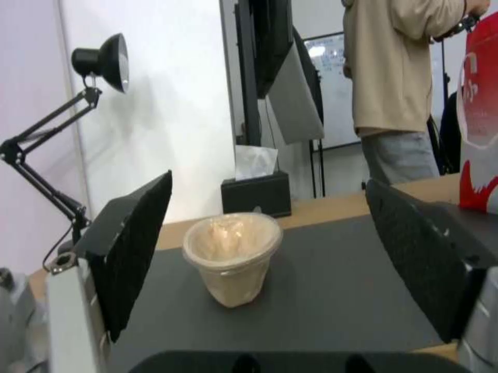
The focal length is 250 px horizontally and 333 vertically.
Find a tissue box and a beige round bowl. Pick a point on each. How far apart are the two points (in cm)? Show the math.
Tissue box: pixel (267, 193), depth ~ 73.2 cm
Beige round bowl: pixel (231, 247), depth ~ 46.2 cm
Offset across the image ~ 11.1 cm
Depth offset = 73.2 - 46.2 = 27.0 cm
Total distance = sqrt(offset across the image**2 + depth offset**2) = sqrt(11.1**2 + 27.0**2) = 29.2 cm
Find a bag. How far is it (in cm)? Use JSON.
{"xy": [478, 101], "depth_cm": 46.2}
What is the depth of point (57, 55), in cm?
83.5
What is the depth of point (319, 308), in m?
0.330
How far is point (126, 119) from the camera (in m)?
0.881
